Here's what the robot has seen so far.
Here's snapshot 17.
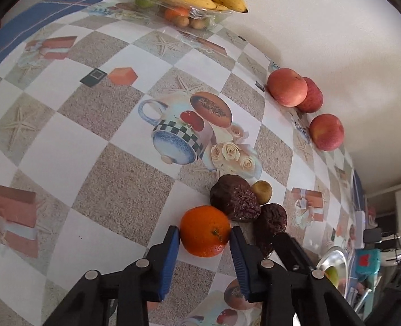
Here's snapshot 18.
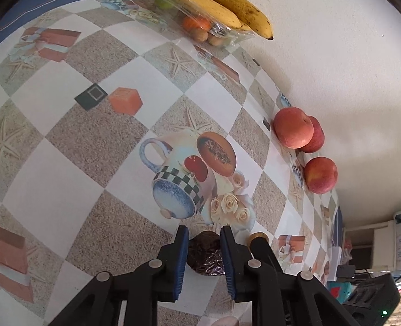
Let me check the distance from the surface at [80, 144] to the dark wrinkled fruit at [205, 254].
12.5 centimetres
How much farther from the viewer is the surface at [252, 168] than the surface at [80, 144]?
9.6 centimetres
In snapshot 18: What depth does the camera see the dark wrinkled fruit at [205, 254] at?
11.6 centimetres
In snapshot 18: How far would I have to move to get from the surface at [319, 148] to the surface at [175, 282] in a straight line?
36.2 centimetres
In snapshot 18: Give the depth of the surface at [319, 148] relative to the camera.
30.1 centimetres
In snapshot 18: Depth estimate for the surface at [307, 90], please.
32.3 centimetres
